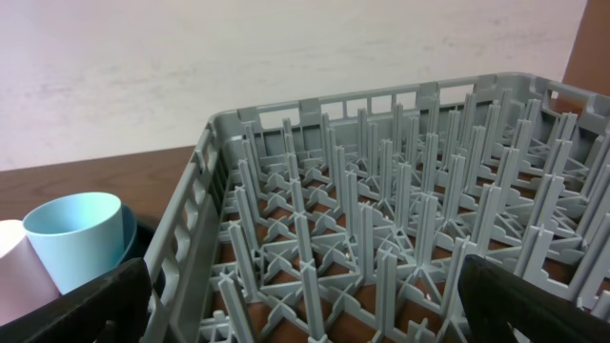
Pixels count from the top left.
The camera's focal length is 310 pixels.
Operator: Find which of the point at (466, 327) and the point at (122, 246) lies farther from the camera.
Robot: point at (122, 246)
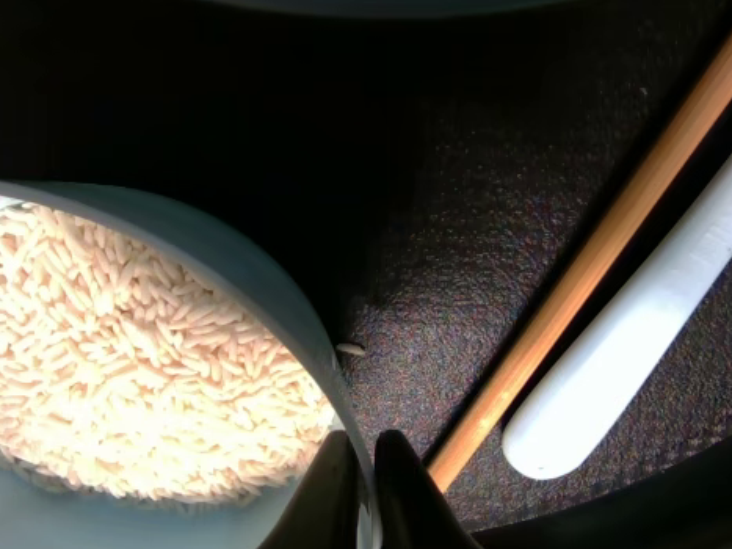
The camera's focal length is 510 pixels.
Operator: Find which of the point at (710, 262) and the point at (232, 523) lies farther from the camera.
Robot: point at (232, 523)
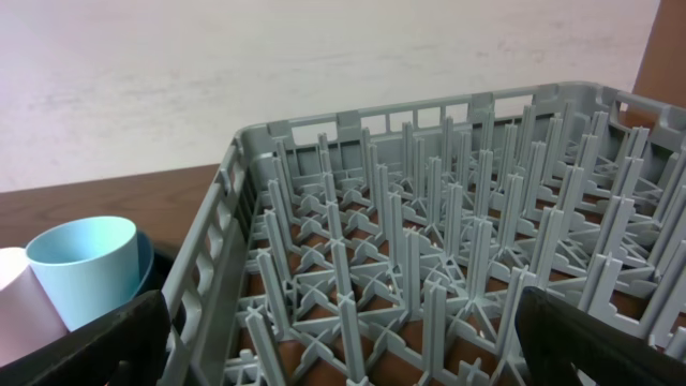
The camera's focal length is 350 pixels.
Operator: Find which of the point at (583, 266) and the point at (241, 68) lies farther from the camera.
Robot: point at (241, 68)
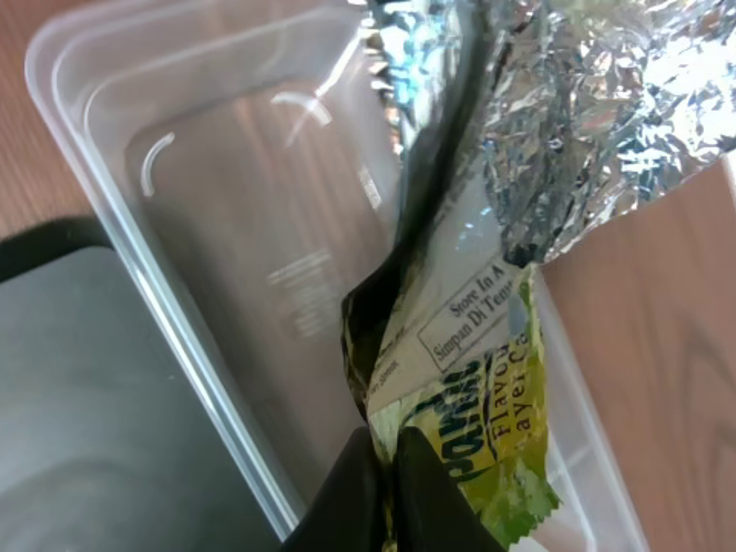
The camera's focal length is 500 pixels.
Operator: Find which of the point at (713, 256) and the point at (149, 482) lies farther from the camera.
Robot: point at (713, 256)
